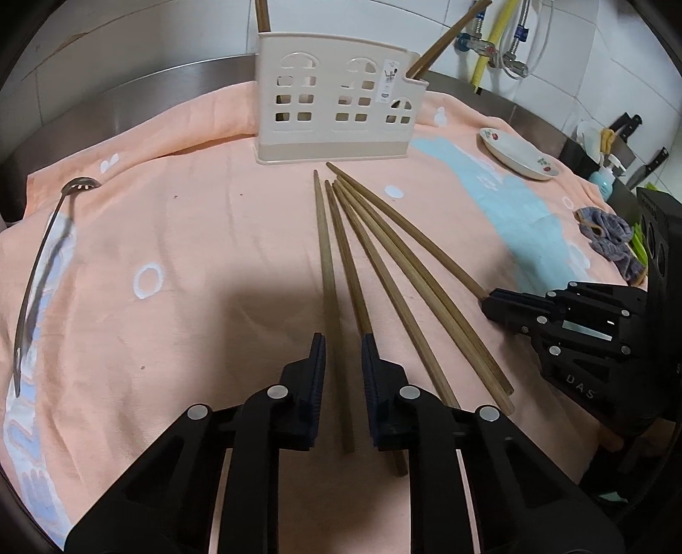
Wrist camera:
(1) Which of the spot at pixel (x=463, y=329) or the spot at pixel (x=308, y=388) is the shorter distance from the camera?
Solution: the spot at pixel (x=308, y=388)
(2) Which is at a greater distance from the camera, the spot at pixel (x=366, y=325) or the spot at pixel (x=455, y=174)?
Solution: the spot at pixel (x=455, y=174)
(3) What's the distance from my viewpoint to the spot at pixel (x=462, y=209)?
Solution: 9.8in
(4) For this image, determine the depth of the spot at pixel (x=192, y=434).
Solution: 2.1in
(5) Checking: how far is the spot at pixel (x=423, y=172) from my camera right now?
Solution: 11.4in
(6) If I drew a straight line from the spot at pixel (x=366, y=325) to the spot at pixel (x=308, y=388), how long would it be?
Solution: 2.9in
